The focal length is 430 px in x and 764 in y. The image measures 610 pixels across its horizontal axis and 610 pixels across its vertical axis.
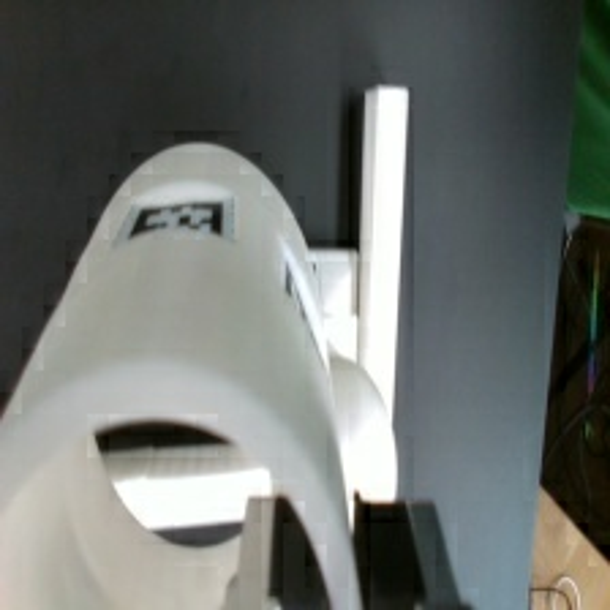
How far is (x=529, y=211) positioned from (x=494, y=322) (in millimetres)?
57

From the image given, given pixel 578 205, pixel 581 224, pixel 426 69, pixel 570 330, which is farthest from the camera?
pixel 570 330

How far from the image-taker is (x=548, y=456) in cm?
119.8

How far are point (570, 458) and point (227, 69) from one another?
1.251 m

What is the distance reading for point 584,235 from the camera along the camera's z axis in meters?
1.055

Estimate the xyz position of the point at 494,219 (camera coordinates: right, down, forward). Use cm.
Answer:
(14.7, -3.6, 34.4)

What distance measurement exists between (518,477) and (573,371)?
3.060 ft

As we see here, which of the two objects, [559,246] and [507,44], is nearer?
[507,44]

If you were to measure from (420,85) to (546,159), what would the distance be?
4.44 inches

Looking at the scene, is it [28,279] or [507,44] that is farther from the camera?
[507,44]

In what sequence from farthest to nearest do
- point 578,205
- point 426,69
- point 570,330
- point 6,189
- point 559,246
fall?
1. point 570,330
2. point 578,205
3. point 559,246
4. point 426,69
5. point 6,189

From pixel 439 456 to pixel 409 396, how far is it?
0.042 meters

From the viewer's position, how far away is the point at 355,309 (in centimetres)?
31.5

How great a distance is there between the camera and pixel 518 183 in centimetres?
34.4

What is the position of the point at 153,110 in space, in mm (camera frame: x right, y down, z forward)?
(-105, -72, 290)

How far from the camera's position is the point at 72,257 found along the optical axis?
29.2cm

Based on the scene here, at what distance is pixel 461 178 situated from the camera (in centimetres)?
33.5

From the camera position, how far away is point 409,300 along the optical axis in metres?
0.339

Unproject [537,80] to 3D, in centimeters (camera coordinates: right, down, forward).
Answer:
(17.8, -9.7, 33.7)

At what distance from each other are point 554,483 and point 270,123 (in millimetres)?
1210

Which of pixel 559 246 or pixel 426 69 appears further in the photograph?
pixel 559 246

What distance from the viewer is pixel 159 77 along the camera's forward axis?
0.289 metres

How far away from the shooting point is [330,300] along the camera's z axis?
308 millimetres
